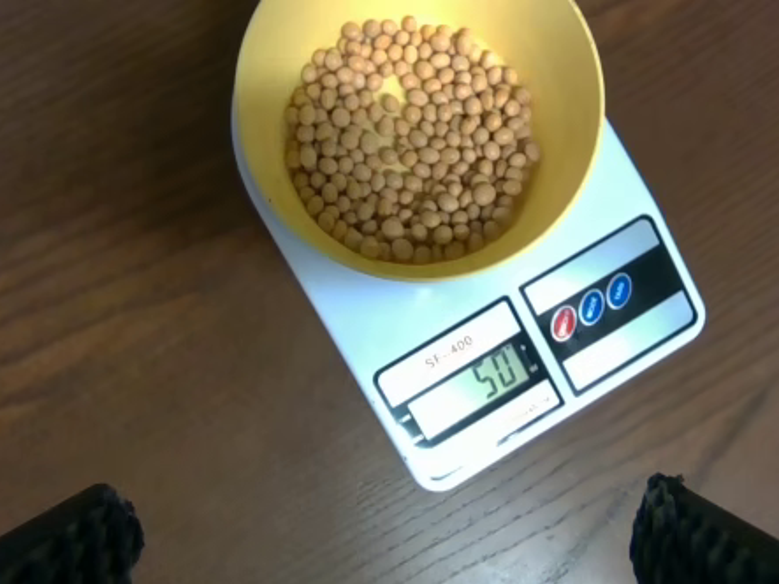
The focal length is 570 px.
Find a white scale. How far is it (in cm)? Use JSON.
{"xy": [484, 352], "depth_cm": 24.4}
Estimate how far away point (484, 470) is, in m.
0.263
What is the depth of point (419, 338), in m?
0.240
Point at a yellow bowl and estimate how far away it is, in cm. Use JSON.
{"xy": [531, 29], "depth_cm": 21.3}
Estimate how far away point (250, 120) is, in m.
0.190
